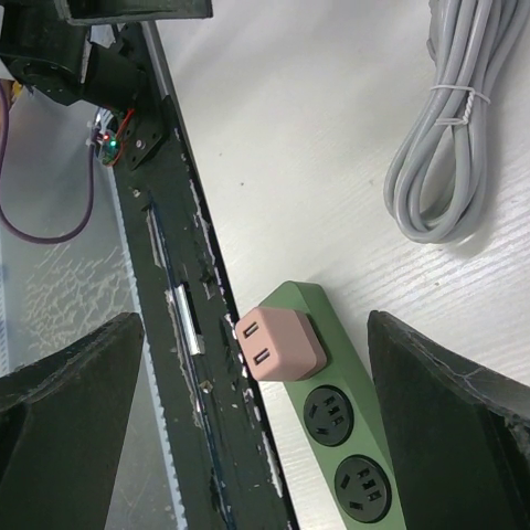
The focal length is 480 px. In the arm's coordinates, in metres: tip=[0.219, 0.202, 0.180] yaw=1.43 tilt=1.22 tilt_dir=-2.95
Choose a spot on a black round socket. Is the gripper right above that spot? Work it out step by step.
Black round socket: pixel (329, 411)
Spot straight below the gripper: (454, 339)
Gap right in the image ≈ -0.069 m
Gap up in the image ≈ -0.042 m
Image right, in the arm's axes = (cos(yaw), sin(yaw)) = (cos(1.43), sin(1.43)) = (0.140, 0.990)
Image up, in the arm's axes = (-sin(yaw), cos(yaw)) = (-0.990, 0.140)
Move = gap right * image right + gap up * image up = -0.069 * (0.140, 0.990) + (-0.042) * (-0.990, 0.140) = (0.032, -0.074) m
New position = tip + move = (0.219, 0.202) + (0.032, -0.074) = (0.251, 0.128) m
Length of the move = sqrt(0.032^2 + (-0.074)^2) = 0.081 m
Lined up (within 0.02 m)? 0.081 >= 0.02, so no
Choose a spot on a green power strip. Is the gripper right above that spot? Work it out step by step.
Green power strip: pixel (299, 297)
Spot straight below the gripper: (454, 339)
Gap right in the image ≈ -0.090 m
Gap up in the image ≈ 0.030 m
Image right, in the arm's axes = (cos(yaw), sin(yaw)) = (cos(1.43), sin(1.43)) = (0.140, 0.990)
Image up, in the arm's axes = (-sin(yaw), cos(yaw)) = (-0.990, 0.140)
Move = gap right * image right + gap up * image up = -0.090 * (0.140, 0.990) + 0.030 * (-0.990, 0.140) = (-0.042, -0.085) m
New position = tip + move = (0.219, 0.202) + (-0.042, -0.085) = (0.177, 0.117) m
Length of the move = sqrt((-0.042)^2 + (-0.085)^2) = 0.095 m
Lined up (within 0.02 m)? 0.095 >= 0.02, so no
